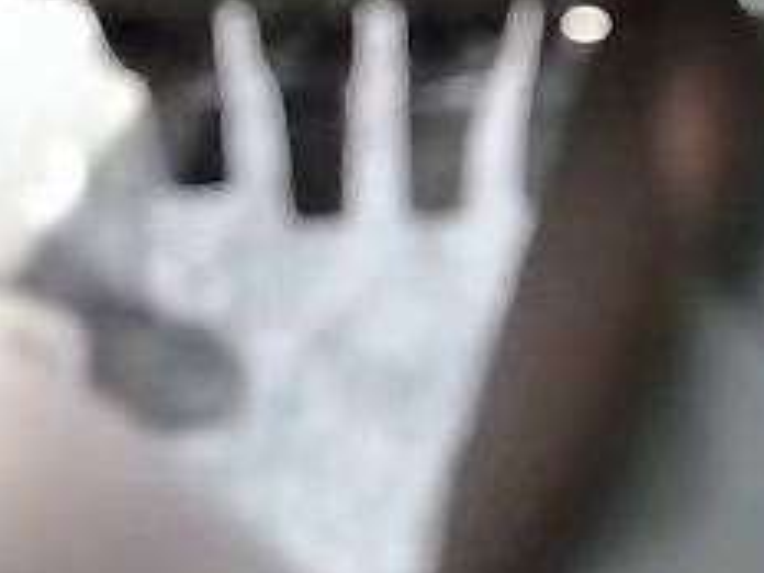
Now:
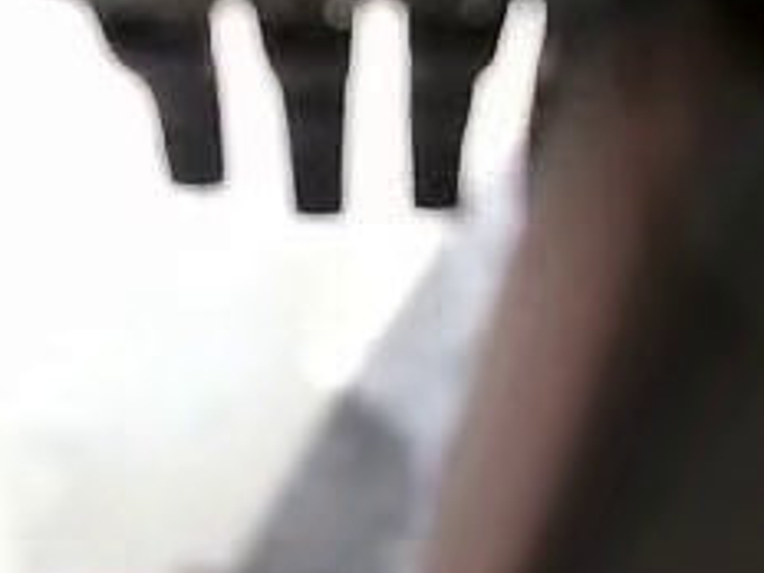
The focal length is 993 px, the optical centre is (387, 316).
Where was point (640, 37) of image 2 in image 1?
on the gripper
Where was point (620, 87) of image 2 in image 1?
on the gripper
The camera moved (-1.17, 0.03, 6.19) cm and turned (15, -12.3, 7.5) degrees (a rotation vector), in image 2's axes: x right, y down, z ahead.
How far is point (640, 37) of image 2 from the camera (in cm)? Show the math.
Match in image 1: it moves with the camera, so can't triangulate
Depth ≈ 5.5 cm
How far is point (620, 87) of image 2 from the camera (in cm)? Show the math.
Match in image 1: it moves with the camera, so can't triangulate
Depth ≈ 5.6 cm
